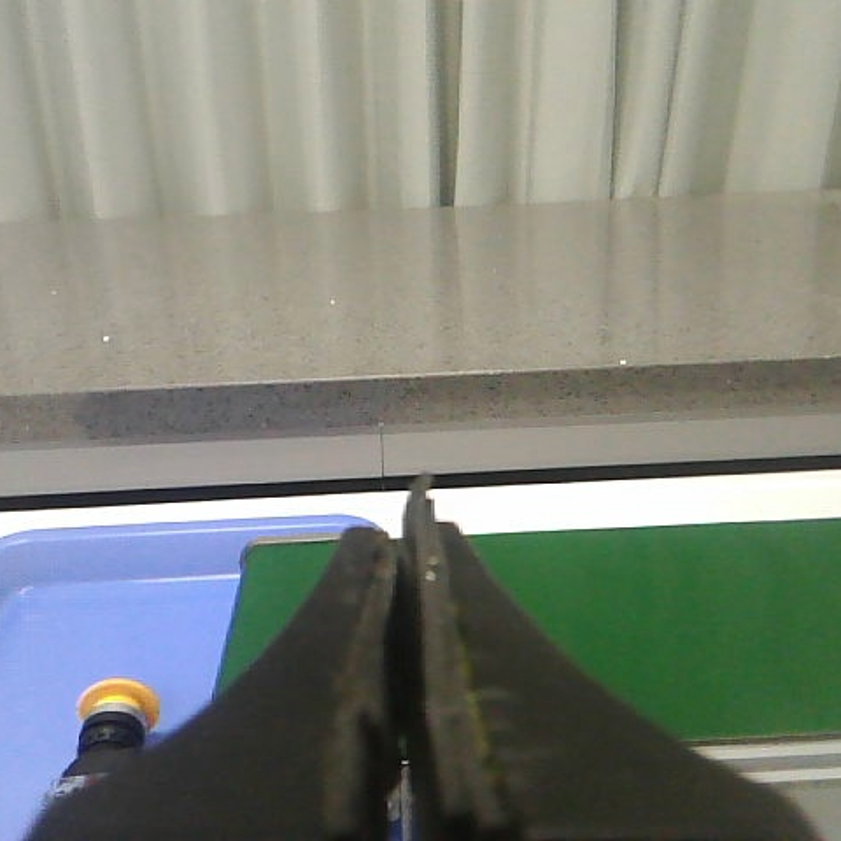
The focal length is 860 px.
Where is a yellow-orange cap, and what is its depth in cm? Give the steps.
Location: (114, 691)
Opposite edges: (82, 695), (158, 707)
Apparent size = sqrt((158 - 82)**2 + (707 - 695)**2) = 77 px
Real size ~ 3.6 cm
Depth = focal length * real size / apparent size = 860 * 3.6 / 77 = 40.2 cm
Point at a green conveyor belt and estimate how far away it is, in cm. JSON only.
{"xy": [808, 626], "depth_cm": 38.6}
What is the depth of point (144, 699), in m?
0.418
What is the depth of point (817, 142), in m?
1.081
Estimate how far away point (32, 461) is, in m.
0.628
